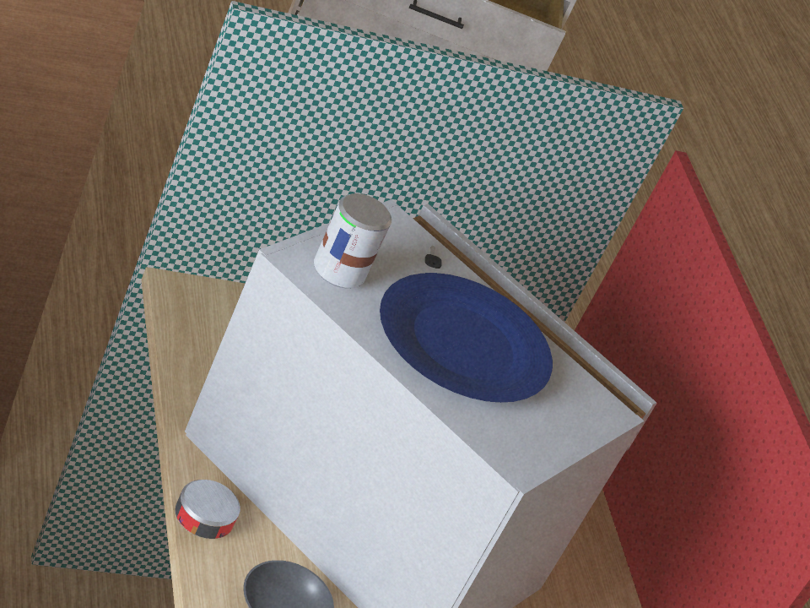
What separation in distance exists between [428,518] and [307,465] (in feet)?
0.689

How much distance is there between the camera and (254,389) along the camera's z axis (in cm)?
258.3

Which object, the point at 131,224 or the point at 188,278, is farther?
the point at 131,224

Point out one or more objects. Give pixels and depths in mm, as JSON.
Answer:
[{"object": "plate", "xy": [466, 337], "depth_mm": 2516}, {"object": "can", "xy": [207, 509], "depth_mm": 2560}]

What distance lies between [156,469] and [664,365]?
3.031 ft

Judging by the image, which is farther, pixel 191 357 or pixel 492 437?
pixel 191 357

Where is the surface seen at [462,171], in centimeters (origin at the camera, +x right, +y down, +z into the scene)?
(9.0, -20.6, 293.6)

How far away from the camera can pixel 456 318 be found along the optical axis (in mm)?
2539

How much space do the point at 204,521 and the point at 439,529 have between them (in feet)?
1.101

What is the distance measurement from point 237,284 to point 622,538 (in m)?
0.733

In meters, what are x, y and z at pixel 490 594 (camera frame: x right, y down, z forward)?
(0.116, 0.393, 2.539)

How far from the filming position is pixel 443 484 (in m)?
2.404

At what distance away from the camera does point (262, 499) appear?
103.82 inches

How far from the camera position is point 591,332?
318.0 centimetres

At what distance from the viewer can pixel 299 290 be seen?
247.0 cm

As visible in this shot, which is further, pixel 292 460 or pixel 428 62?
pixel 428 62

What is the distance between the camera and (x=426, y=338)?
2.484 m

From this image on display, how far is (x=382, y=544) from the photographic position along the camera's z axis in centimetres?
250.7
